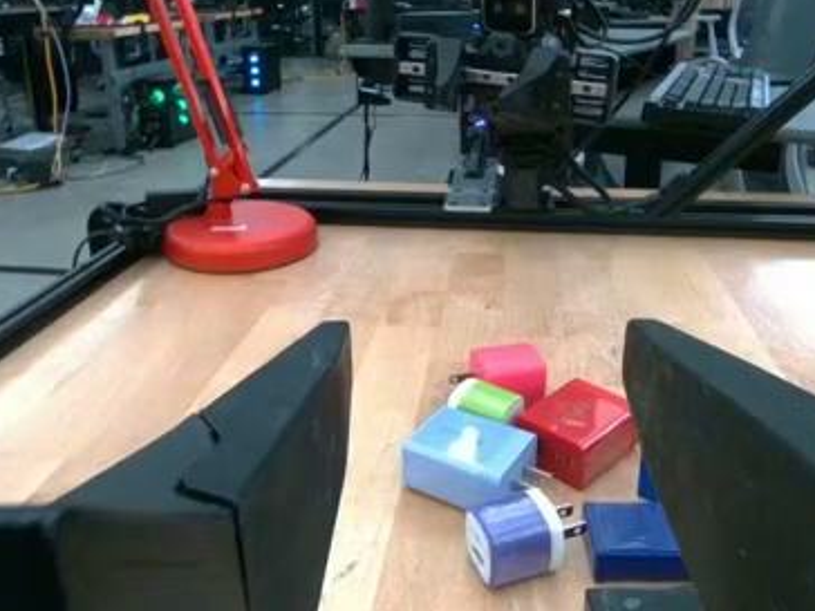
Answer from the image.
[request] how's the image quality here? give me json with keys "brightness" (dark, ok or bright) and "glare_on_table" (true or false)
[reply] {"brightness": "ok", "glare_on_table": true}
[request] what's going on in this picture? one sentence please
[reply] a gripper's two dark fingers reach over a wooden tabletop with a cluster of colorful plug adapters and blocks, with a red lamp and a cluttered workshop behind.
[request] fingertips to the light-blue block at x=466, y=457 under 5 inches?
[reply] No.
